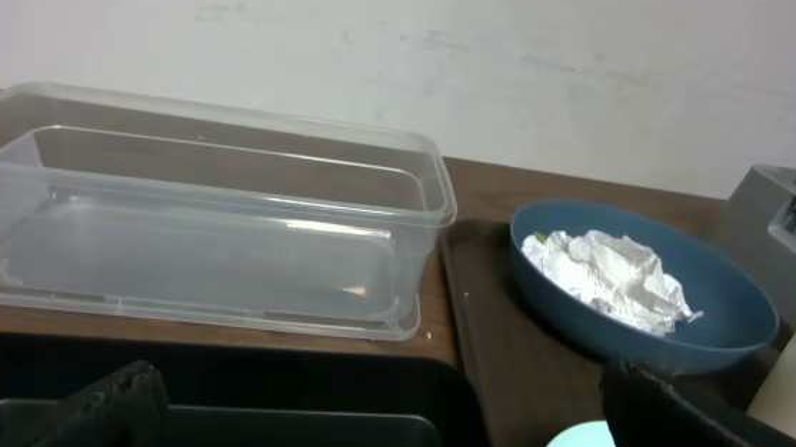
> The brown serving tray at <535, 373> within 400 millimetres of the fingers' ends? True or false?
true
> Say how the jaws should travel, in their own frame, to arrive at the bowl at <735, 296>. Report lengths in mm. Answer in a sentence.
You'd move 287 millimetres to the right, 148 millimetres down and 237 millimetres forward.
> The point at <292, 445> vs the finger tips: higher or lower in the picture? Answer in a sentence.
The point at <292, 445> is lower in the picture.
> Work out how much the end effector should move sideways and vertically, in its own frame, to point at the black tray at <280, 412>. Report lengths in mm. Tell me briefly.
Shift 56 millimetres to the left and 142 millimetres down.
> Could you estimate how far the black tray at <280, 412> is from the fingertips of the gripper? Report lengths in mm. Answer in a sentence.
The black tray at <280, 412> lies roughly 192 millimetres from the fingertips.
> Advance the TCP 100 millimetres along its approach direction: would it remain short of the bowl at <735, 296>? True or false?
true
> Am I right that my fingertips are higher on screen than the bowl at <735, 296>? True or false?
False.
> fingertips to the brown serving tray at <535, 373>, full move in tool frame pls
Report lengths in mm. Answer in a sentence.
Move the gripper 107 millimetres to the right, 165 millimetres down and 170 millimetres forward.
